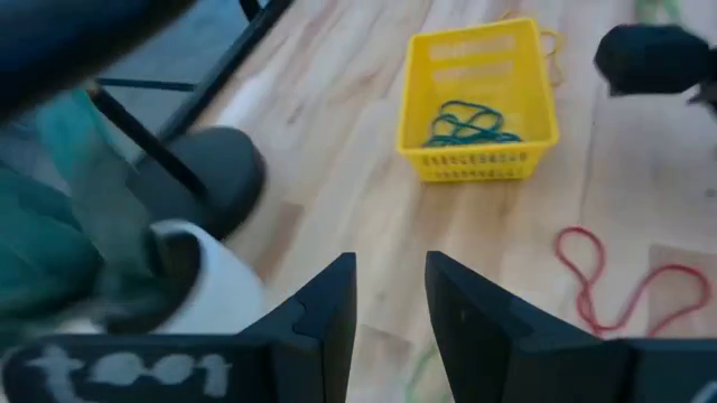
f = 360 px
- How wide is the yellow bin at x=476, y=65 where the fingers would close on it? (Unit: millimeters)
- About 113 millimeters.
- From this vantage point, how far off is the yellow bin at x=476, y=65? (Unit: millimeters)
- About 361 millimeters.
